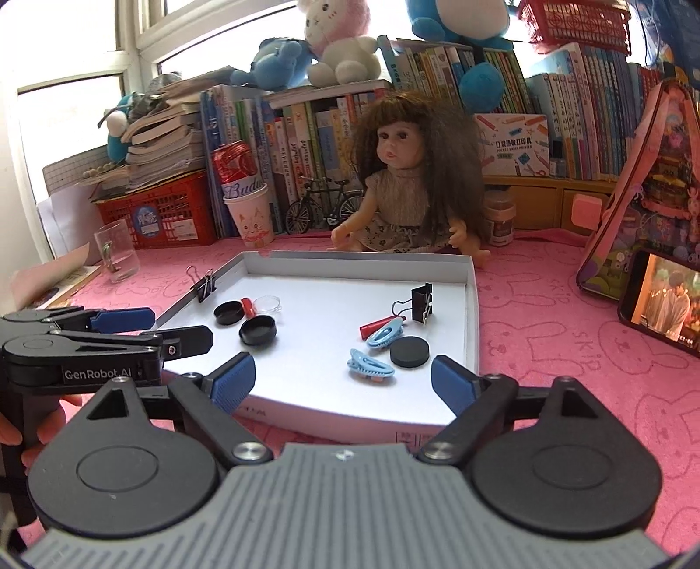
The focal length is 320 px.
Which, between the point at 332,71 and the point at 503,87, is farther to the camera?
the point at 332,71

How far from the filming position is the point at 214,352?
296mm

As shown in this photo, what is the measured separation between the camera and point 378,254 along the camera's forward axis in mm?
374

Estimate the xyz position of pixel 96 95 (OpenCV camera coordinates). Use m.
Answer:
(-0.707, -0.522, 0.609)

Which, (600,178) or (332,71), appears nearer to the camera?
(600,178)

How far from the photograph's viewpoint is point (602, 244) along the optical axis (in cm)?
26.5

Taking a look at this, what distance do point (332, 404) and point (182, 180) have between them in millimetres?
518

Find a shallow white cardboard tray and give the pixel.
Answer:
(471, 307)

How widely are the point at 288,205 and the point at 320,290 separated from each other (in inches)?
10.38

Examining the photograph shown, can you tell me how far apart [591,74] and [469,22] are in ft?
0.72

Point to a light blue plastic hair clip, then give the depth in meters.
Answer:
(385, 334), 0.278 meters

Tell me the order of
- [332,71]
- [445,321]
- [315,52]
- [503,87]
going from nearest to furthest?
[445,321], [503,87], [332,71], [315,52]

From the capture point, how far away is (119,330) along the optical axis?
0.20 m

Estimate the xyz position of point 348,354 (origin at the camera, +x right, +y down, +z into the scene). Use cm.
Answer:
(0.2, 6.5, 27.6)

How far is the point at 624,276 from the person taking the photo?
25.5 cm

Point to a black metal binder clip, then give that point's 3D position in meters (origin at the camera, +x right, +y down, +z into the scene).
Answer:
[204,285], at (-0.167, 0.007, 0.359)

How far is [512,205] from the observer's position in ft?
1.34

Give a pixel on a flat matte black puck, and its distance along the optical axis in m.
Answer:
(409, 352), 0.259 m

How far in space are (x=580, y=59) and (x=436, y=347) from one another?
19.67 inches

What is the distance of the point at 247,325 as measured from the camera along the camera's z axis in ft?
0.99

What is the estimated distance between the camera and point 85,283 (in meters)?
0.52
